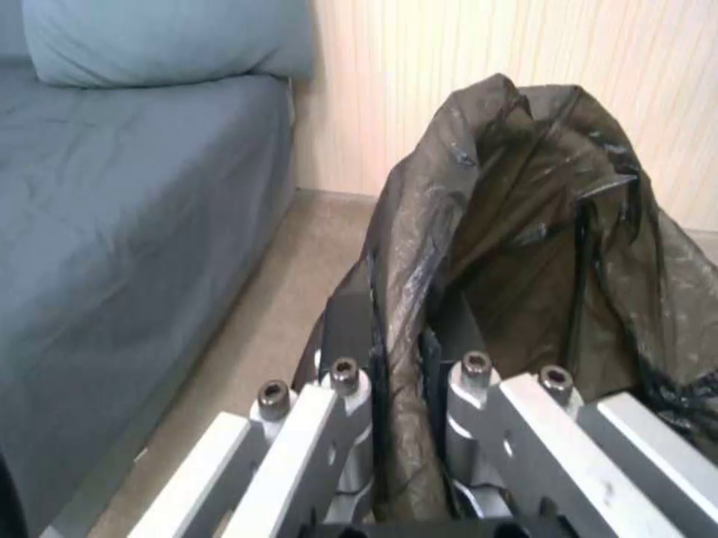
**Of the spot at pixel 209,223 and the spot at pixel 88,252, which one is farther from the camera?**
spot at pixel 209,223

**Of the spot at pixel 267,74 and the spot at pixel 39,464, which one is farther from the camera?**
spot at pixel 267,74

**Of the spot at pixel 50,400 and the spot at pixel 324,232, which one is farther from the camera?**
spot at pixel 324,232

